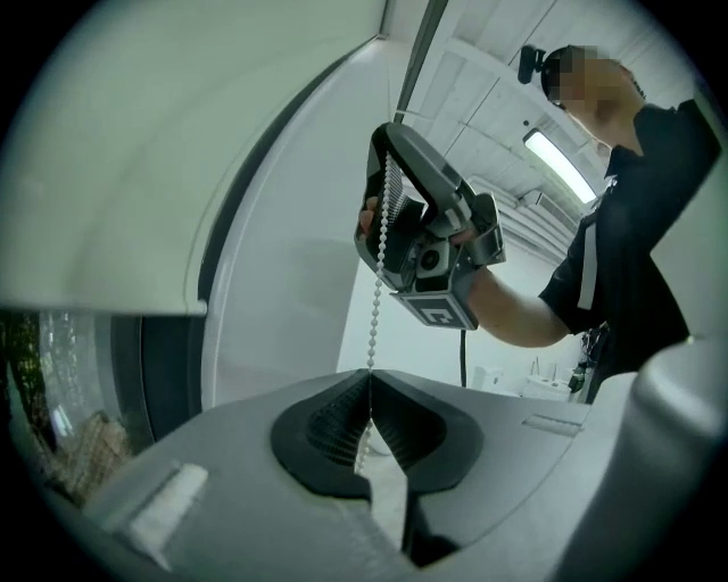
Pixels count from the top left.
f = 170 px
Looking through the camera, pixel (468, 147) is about 48.5 inches away.
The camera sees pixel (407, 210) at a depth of 6.1 inches.
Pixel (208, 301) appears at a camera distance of 8.8 inches.
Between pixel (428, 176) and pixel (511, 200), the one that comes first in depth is pixel (428, 176).
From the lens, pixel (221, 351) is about 8.9 inches away.
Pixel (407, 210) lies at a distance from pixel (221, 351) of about 13.3 inches.
